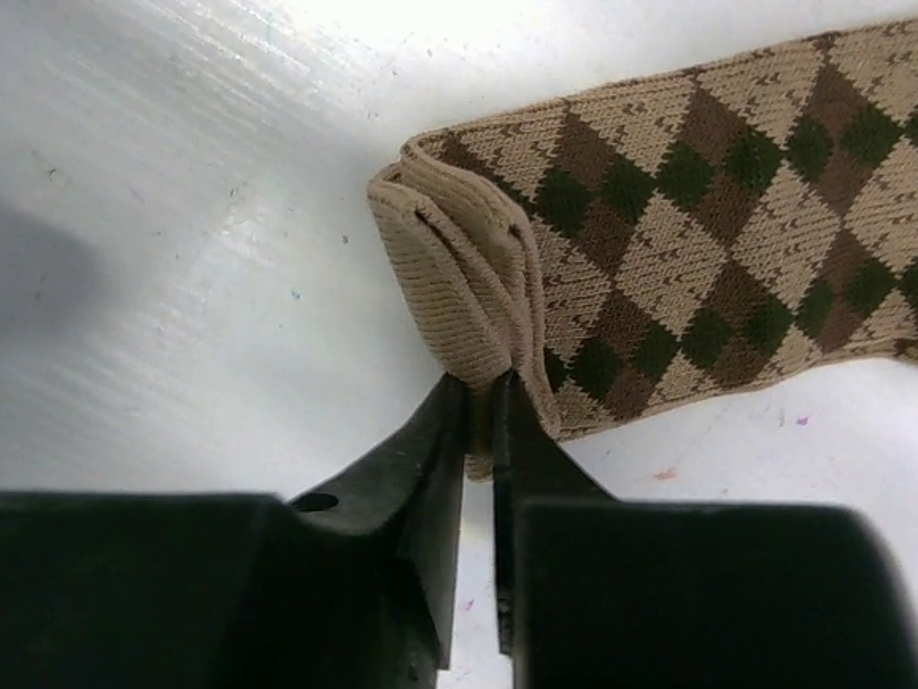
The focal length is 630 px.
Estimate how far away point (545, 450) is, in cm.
9.7
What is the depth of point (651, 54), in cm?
13.2
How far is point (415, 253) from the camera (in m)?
0.13
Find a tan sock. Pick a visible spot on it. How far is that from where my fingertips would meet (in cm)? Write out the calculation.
Where the fingertips would meet: at (481, 388), depth ~ 14.9 cm
Tan sock: at (655, 243), depth ~ 13.9 cm
Ahead = object depth - fingertip depth = 13.9 - 14.9 = -1.0 cm
Right of the fingertips ~ 3.9 cm
Down from the fingertips ~ -3.3 cm
Straight-line distance = sqrt(ahead**2 + right**2 + down**2) = sqrt((-1.0)**2 + 3.9**2 + (-3.3)**2) = 5.2 cm
